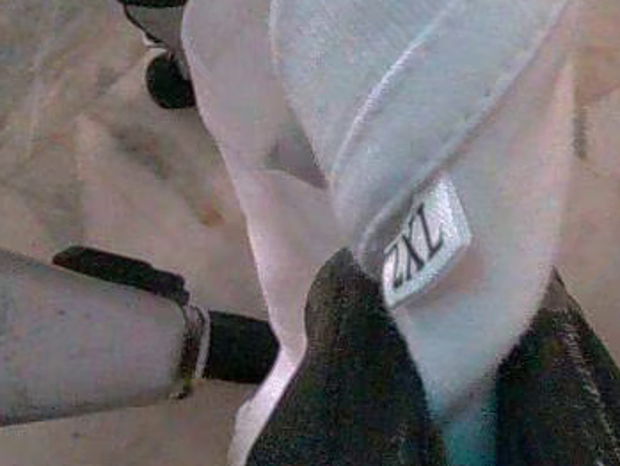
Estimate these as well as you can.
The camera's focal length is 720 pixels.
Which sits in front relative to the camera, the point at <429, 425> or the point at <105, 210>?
the point at <429, 425>
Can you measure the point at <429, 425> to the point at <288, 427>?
about 1.2 centimetres
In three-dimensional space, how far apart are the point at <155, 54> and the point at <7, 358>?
about 57.3 centimetres
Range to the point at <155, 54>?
about 81.5 centimetres
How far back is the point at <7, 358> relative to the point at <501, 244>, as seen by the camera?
about 24.0 centimetres
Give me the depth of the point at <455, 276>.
about 6.3 centimetres
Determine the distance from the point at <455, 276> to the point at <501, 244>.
about 0.5 centimetres
